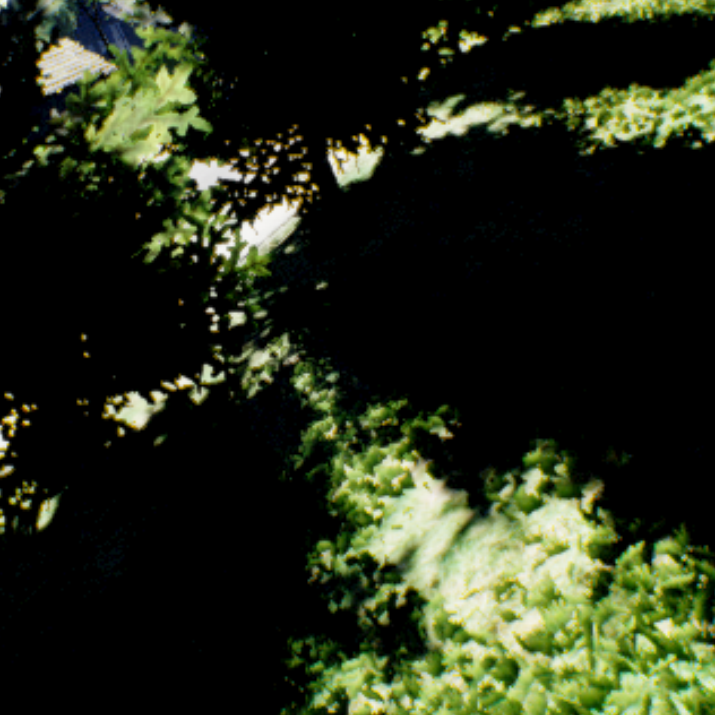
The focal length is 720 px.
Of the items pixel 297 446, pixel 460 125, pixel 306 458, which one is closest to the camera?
pixel 306 458

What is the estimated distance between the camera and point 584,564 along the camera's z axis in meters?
3.08

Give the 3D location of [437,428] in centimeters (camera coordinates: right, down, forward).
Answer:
(46, 41, 475)

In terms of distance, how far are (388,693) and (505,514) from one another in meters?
0.91

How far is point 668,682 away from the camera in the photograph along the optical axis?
241 cm

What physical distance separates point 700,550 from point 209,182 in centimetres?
1719

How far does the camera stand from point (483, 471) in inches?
162

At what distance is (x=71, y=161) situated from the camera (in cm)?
618

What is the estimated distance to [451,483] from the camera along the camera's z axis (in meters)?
4.19

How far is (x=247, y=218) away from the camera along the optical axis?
9.17 metres

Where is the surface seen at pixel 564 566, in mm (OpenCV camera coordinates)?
(776, 792, 3141)

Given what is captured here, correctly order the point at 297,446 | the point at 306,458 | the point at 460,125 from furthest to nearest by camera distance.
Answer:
the point at 460,125 → the point at 297,446 → the point at 306,458

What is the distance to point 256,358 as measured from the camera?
7.67m

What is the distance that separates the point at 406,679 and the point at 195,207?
15.3 ft

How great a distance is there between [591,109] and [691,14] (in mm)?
3103

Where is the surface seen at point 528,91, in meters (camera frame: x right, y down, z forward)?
(2.45, -3.98, 10.80)

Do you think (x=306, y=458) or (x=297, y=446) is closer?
(x=306, y=458)

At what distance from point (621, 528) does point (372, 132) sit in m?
7.22

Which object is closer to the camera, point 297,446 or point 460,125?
point 297,446

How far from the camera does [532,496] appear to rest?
137 inches

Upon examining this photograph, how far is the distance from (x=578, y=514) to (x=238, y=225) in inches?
301

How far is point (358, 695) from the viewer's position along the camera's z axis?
132 inches
